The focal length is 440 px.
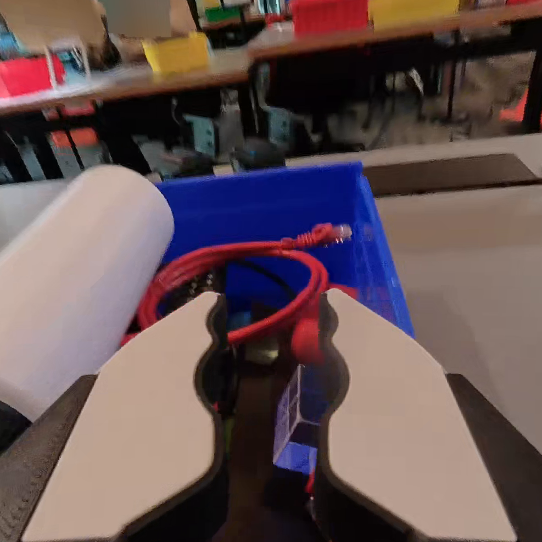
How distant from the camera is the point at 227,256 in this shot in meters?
0.316

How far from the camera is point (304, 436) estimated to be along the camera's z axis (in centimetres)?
19.0

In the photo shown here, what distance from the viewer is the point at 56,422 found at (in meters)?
0.079

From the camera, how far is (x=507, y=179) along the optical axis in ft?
1.721

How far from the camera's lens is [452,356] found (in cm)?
29.1

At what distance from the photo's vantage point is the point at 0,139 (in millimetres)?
2023

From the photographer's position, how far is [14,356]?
164mm

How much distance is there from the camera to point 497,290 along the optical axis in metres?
0.347
